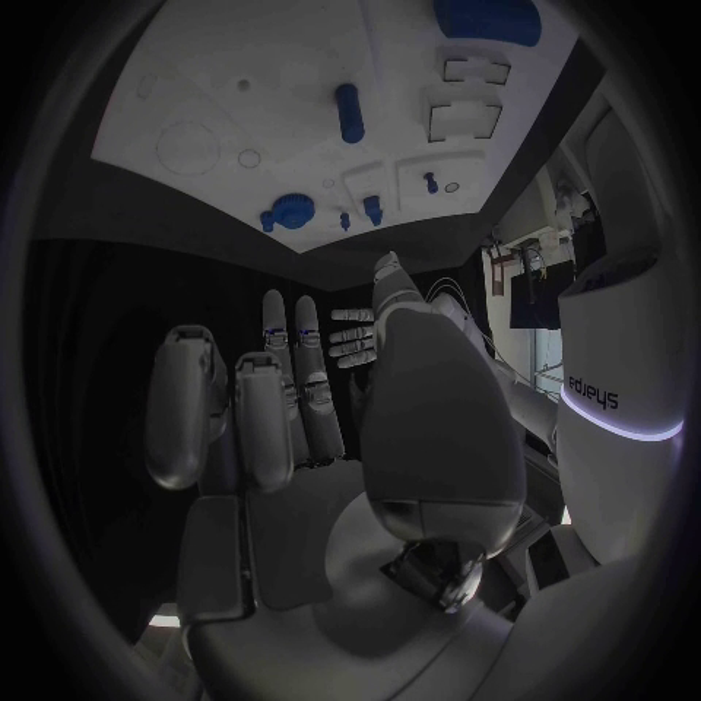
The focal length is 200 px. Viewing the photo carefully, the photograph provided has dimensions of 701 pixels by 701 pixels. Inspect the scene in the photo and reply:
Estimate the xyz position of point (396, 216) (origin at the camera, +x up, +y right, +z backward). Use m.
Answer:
(0.187, 0.089, -0.309)

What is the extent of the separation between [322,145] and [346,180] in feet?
0.200

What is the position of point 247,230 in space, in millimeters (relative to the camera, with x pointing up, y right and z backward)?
(155, -159, -273)

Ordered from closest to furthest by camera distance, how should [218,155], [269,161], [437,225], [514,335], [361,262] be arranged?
[218,155] → [269,161] → [437,225] → [361,262] → [514,335]

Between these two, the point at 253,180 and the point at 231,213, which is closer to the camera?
the point at 253,180

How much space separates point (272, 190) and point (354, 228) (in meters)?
0.177

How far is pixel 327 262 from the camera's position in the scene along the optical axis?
49.8 centimetres

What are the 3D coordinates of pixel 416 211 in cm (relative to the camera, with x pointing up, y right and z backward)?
(19.2, 12.3, -29.5)

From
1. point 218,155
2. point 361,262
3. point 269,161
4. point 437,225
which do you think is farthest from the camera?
point 361,262

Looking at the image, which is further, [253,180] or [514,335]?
[514,335]

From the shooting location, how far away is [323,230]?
1.083 ft

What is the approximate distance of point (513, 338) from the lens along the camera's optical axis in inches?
101.18

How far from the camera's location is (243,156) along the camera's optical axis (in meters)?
0.143

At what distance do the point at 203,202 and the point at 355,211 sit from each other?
0.721 ft

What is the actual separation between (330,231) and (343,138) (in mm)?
244

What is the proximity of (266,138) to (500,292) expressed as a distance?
324.0 cm

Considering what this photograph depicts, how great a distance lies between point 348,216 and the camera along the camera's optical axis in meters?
0.269

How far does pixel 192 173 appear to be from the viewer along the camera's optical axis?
0.133m

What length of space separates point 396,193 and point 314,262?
0.286 m

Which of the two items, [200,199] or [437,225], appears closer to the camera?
[200,199]

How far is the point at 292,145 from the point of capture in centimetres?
14.4

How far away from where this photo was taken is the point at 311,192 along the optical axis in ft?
0.733

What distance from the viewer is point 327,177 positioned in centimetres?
20.1
